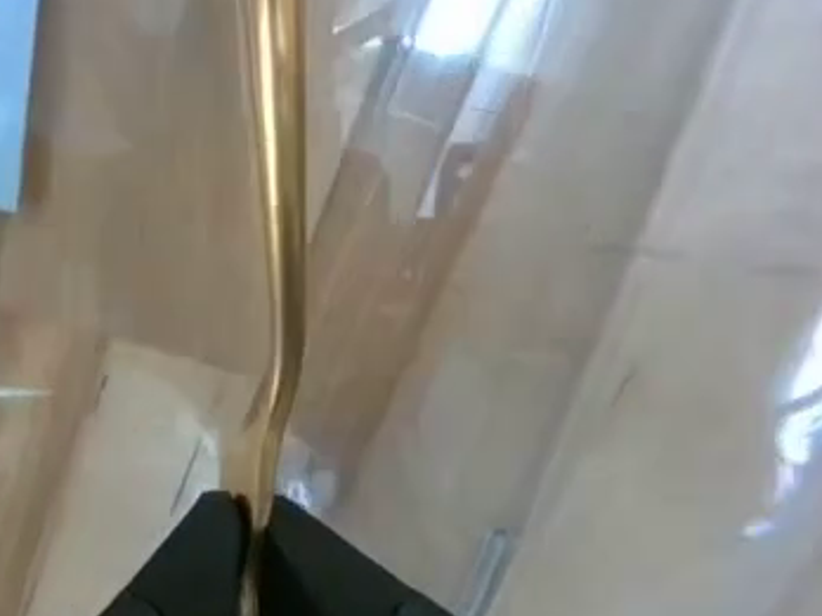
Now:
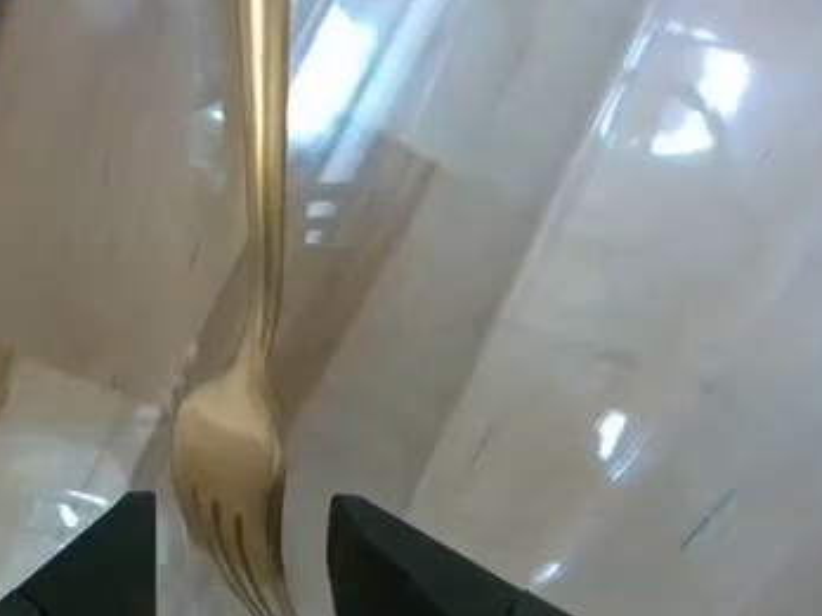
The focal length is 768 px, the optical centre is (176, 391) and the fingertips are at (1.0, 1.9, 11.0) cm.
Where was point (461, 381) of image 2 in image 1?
[598, 318]
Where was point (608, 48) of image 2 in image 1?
out of view
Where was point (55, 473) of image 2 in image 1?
[162, 446]
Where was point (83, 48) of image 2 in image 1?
[137, 58]
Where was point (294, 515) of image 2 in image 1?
[413, 468]
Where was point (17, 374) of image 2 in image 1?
[113, 358]
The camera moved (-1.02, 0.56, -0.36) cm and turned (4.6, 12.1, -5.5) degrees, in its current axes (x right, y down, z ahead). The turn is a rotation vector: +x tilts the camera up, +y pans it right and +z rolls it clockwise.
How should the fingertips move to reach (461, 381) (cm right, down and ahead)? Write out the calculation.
Match in image 1: (598, 318)
Lens distortion: small
Corrected for the turn = (598, 318) rotated by (-4.6, -12.1, 5.5) degrees = (407, 413)
Shift in x = 407 - 461 = -54 px
Pixels from centre = 407 - 176 = 231 px
Depth = (focal length × move right - pixels from centre × move ahead) / shift = (768 × (-1.02) - 231 × (-0.36)) / (-54) = (-783.36 - (-83.16)) / (-54) = -700.2 / (-54) = 13.0 cm
Right of the camera = (x - centre x) × depth / focal length = (461 - 176) × 13.0 / 768 = 4.8 cm
Down from the camera = (y - centre y) × depth / focal length = (381 - 391) × 13.0 / 768 = -0.2 cm
Offset = (right, down, depth) - fingertips = (4.8, -0.2, 13.0) - (1.0, 1.9, 11.0) = (3.8, -2.1, 2.0) cm
Is that point where the fingertips would close? no
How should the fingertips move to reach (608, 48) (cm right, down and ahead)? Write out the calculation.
Match in image 1: out of view, so can't triangulate
Depth by eye ≈ 11.4 cm
Right of the camera = (x - centre x) × depth / focal length = (608 - 176) × 11.4 / 768 = 6.4 cm
Down from the camera = (y - centre y) × depth / focal length = (48 - 391) × 11.4 / 768 = -5.1 cm
Offset = (right, down, depth) - fingertips = (6.4, -5.1, 11.4) - (1.0, 1.9, 11.0) = (5.4, -7.0, 0.4) cm
Is that point where the fingertips would close? no
